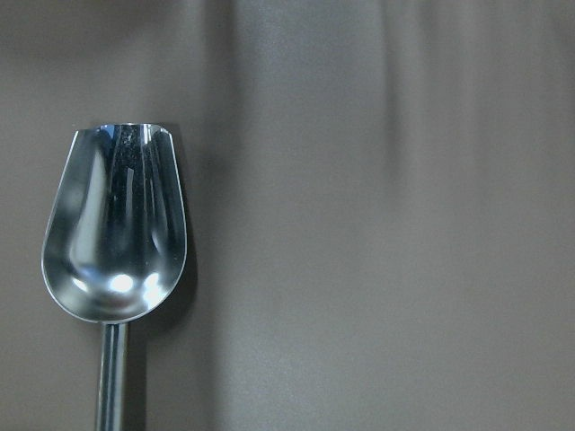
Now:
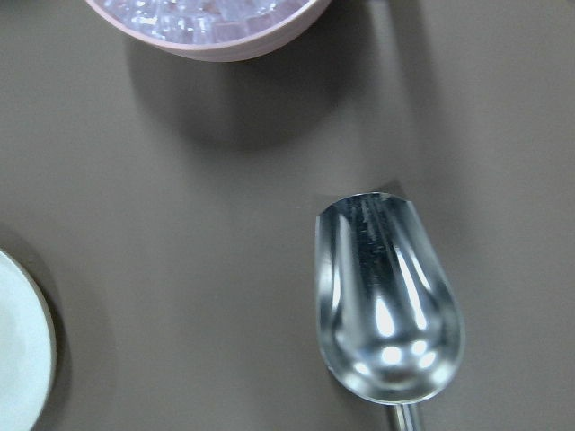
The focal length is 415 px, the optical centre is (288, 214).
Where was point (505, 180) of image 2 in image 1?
[283, 138]
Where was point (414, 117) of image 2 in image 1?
[208, 56]
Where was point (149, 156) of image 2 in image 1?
out of view
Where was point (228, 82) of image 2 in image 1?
out of view
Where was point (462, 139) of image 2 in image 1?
[250, 89]
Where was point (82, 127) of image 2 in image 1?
out of view
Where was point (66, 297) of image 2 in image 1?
out of view
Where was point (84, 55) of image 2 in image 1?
out of view
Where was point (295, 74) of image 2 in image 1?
out of view
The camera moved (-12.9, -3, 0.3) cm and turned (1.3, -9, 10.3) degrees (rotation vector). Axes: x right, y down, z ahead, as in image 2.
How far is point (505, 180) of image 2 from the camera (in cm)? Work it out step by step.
Same point in image 1: (283, 138)
Lens distortion: small
Without the rotation = (283, 138) rotated by (-1.3, 9, -10.3) degrees = (335, 143)
Parallax in x = 335 - 505 = -170 px
Pixels from centre = 335 - 288 = 47 px
Depth = (focal length * move right - pixels from centre * move ahead) / parallax = (415 * (-12.9) - 47 * 0.3) / (-170) = (-5353.5 - 14.1) / (-170) = -5367.6 / (-170) = 31.6 cm
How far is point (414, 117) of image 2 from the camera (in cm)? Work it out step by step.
Same point in image 1: (208, 56)
Lens distortion: small
Without the rotation = (208, 56) rotated by (-1.3, 9, -10.3) degrees = (249, 81)
Parallax in x = 249 - 414 = -165 px
Pixels from centre = 249 - 288 = -39 px
Depth = (focal length * move right - pixels from centre * move ahead) / parallax = (415 * (-12.9) - (-39) * 0.3) / (-165) = (-5353.5 - (-11.7)) / (-165) = -5341.8 / (-165) = 32.4 cm
